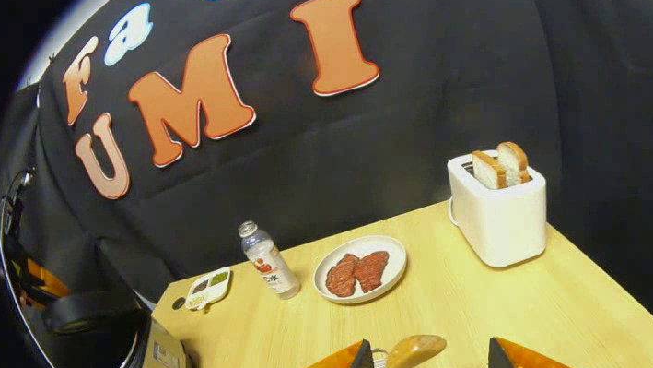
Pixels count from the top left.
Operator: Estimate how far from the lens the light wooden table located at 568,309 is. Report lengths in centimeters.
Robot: 26.4 cm
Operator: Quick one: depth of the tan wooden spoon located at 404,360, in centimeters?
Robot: 16.7 cm
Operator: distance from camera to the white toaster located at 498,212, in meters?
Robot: 0.374 m
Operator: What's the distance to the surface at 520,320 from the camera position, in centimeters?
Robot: 29.6 cm
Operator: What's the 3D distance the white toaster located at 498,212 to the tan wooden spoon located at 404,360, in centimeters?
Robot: 30.3 cm
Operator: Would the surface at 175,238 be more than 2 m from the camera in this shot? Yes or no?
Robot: no
